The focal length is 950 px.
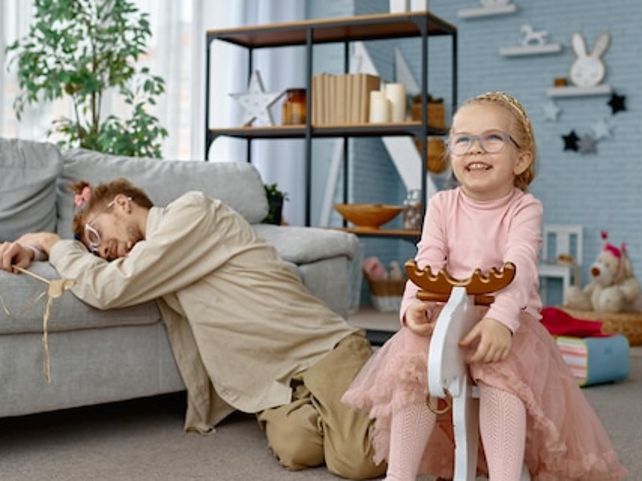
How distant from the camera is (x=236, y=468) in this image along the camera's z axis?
2.13 metres

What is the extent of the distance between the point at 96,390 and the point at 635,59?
15.3ft

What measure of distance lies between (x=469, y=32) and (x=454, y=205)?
5093 millimetres

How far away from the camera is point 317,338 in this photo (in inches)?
94.3

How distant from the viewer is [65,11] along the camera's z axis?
4006 millimetres

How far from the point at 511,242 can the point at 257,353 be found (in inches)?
38.6

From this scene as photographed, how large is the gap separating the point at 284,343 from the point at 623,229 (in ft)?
13.6

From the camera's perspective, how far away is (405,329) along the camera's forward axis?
63.5 inches

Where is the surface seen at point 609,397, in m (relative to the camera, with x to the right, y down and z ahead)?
(0.94, 0.51, 3.06)

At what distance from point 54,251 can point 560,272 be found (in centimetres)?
396

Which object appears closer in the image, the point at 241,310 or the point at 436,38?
the point at 241,310

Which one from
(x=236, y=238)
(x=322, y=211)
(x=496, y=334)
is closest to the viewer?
(x=496, y=334)

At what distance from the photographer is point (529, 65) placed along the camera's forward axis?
20.8 ft

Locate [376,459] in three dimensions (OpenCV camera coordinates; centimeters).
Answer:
(10, 40, 172)

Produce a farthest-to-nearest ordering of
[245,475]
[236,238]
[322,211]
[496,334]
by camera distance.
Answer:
[322,211], [236,238], [245,475], [496,334]

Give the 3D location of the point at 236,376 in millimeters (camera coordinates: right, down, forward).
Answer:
(-212, 343, 2390)

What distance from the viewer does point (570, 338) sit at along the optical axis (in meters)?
3.33

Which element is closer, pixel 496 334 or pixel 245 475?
pixel 496 334

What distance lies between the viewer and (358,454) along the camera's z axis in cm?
204

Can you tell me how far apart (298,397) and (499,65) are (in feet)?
15.0

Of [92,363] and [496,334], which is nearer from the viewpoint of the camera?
[496,334]

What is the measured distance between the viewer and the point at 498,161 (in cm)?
160

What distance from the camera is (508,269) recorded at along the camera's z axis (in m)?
1.47
